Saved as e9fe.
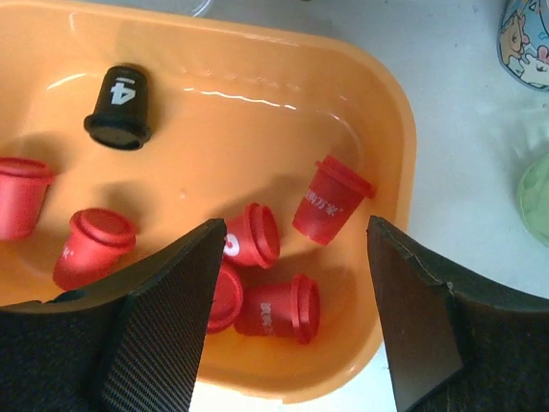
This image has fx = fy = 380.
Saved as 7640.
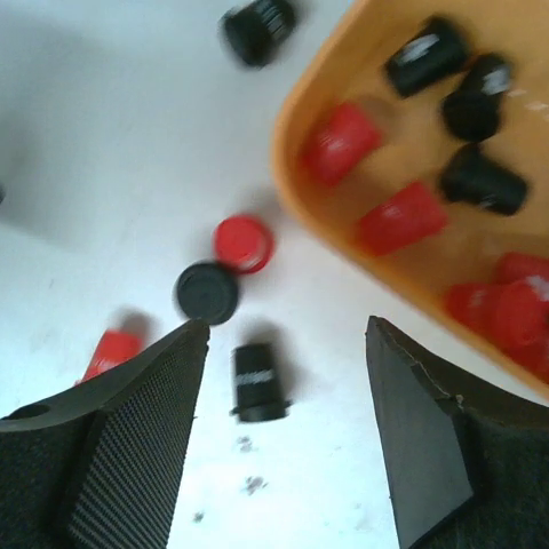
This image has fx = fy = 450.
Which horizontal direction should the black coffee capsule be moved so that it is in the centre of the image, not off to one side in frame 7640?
left
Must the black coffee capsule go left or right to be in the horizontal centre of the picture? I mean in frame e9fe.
right
